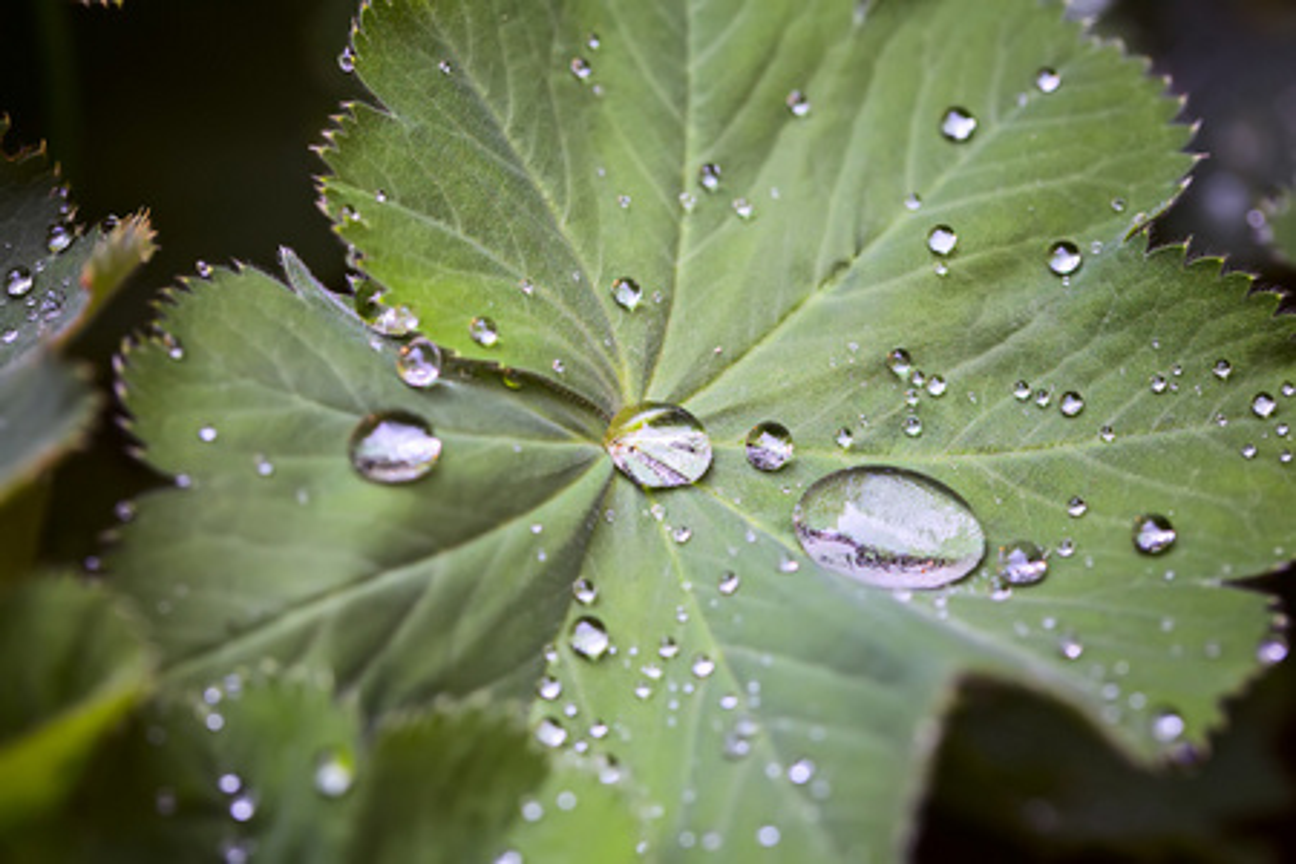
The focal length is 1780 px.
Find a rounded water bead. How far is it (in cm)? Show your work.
Position in the image: (888, 528)
Opposite edges: (793, 511), (983, 545)
Size in pixels = √((983 − 793)² + (545 − 511)²) = 193 px
Actual size ≈ 1.1 cm
Distance = focal length × actual size / size in pixels = 1780 × 1.1 / 193 = 10.1 cm
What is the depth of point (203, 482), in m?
0.091
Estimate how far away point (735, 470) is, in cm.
10.5
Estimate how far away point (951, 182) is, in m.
0.108
